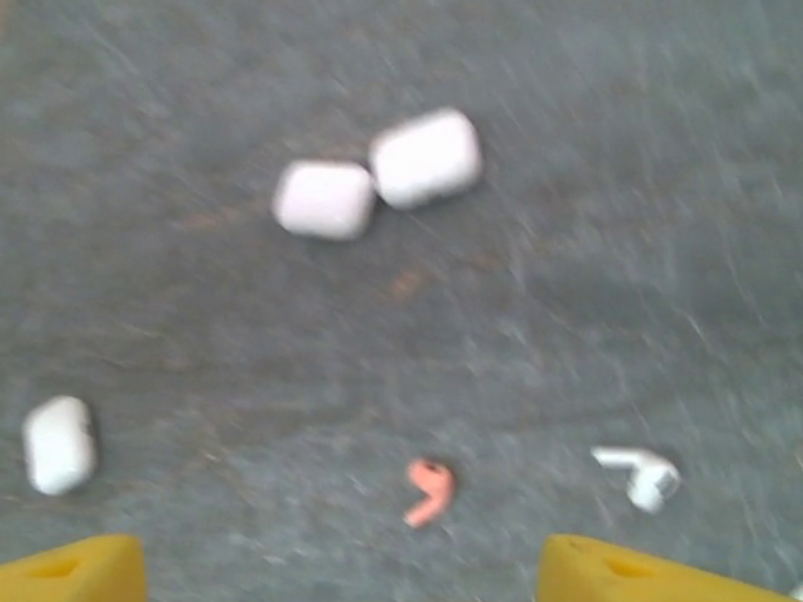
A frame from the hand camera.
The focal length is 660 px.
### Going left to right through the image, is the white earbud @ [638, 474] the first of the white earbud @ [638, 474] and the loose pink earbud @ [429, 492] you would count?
No.

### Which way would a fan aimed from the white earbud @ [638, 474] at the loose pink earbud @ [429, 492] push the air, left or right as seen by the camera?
Left.

